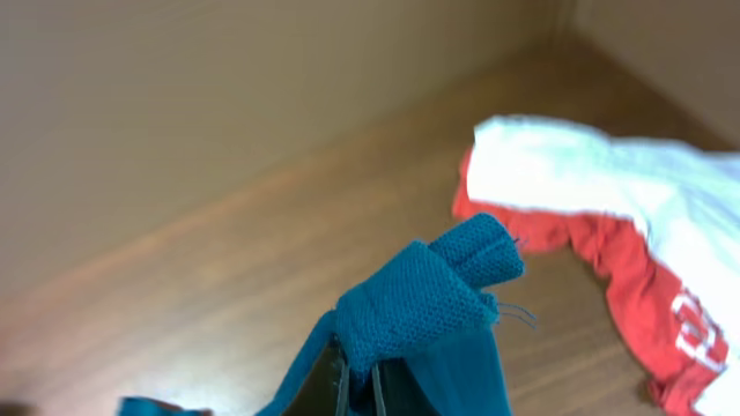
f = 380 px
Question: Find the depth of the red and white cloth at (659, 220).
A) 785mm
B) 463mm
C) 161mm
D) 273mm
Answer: B

